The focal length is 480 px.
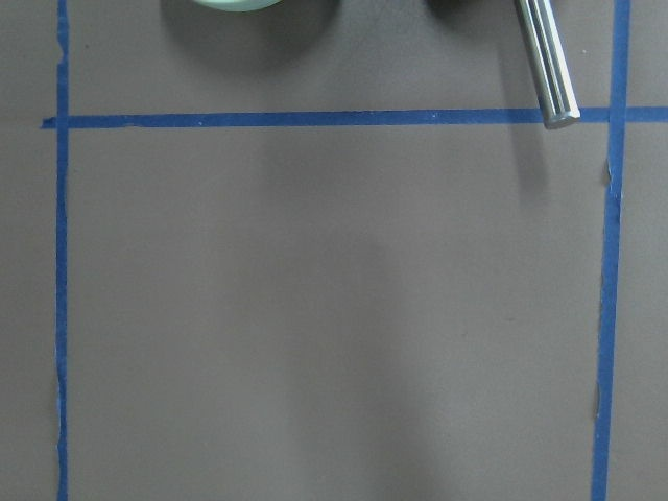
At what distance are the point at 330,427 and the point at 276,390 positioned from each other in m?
0.048

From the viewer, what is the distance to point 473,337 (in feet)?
1.102

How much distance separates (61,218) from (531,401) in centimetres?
37.6

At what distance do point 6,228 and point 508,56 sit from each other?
15.81 inches

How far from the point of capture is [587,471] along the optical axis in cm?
32.8

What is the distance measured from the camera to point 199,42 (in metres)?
0.356

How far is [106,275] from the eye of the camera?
375 millimetres

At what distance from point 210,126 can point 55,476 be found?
1.006 feet

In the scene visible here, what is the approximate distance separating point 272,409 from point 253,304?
0.262ft

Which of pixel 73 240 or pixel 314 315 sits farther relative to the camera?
pixel 73 240

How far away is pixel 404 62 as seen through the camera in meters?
0.336

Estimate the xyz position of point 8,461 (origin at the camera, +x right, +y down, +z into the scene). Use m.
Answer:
(-0.268, 0.175, 0.394)

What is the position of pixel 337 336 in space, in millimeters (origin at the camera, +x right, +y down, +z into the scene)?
(2, 64, 350)

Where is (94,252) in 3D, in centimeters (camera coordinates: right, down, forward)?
(-18.7, 0.2, 37.5)

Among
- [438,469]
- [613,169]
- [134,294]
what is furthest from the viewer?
[134,294]

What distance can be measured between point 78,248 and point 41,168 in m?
0.071

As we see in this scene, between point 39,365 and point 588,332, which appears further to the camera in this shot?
point 39,365

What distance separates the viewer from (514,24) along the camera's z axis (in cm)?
32.4

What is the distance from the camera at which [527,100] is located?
0.325 m

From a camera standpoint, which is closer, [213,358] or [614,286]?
[614,286]

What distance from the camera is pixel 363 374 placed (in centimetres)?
34.8

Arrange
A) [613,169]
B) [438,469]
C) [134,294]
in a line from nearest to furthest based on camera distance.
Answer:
[613,169]
[438,469]
[134,294]

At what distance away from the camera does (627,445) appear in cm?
32.4
